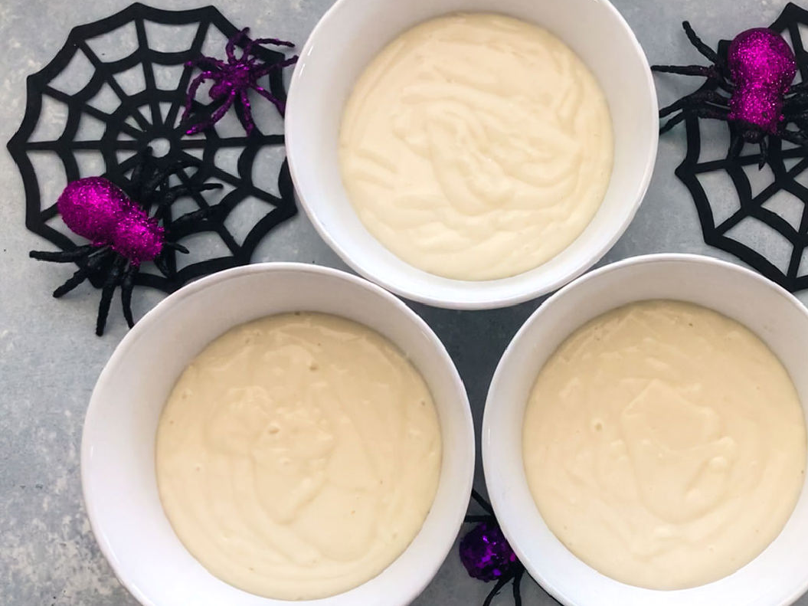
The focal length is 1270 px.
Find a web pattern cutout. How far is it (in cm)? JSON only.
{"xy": [148, 128], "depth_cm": 47.6}
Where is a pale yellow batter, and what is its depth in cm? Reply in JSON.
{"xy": [663, 444], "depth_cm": 44.1}
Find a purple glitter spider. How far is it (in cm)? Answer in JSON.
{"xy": [122, 229], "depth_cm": 45.9}
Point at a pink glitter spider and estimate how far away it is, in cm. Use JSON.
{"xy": [234, 80], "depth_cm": 47.0}
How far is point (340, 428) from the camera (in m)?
0.437
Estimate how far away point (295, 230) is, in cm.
47.5
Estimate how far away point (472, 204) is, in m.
0.455
